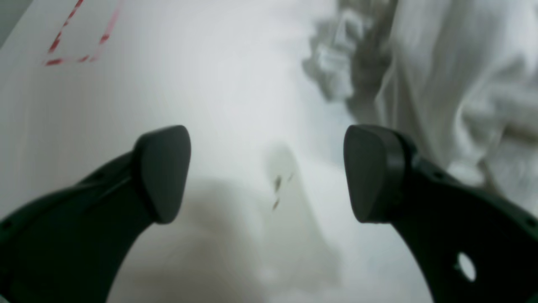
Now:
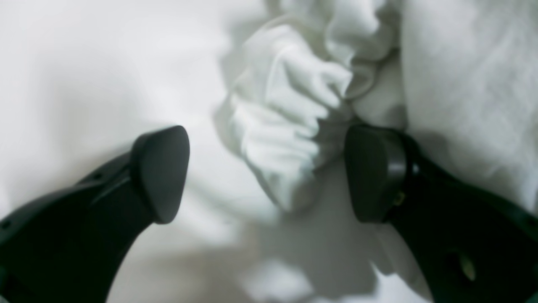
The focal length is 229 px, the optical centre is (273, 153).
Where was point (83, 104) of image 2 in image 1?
[265, 69]
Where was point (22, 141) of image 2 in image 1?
[236, 83]
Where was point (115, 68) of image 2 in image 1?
[281, 55]
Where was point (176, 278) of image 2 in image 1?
[311, 148]
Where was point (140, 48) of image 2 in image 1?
[294, 46]
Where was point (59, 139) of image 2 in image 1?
[253, 83]
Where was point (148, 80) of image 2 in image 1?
[298, 60]
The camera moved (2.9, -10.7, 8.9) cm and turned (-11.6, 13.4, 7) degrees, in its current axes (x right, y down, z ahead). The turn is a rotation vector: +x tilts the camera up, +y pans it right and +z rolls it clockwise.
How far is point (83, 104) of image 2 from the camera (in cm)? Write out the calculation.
Match in image 1: (265, 69)
Lens distortion: small
Corrected for the turn = (265, 69) rotated by (11.6, -13.4, -7) degrees = (191, 11)
Disparity in x = 191 - 83 = 108 px
Pixels from centre = 191 - 273 = -82 px
Depth = (focal length * move right - pixels from centre * move ahead) / disparity = (229 * 2.9 - (-82) * 8.9) / 108 = (664.1 - (-729.8)) / 108 = 1393.9 / 108 = 12.9 cm
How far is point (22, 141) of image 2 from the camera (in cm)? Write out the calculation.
Match in image 1: (236, 83)
Lens distortion: too large to triangulate
Depth: about 11.9 cm
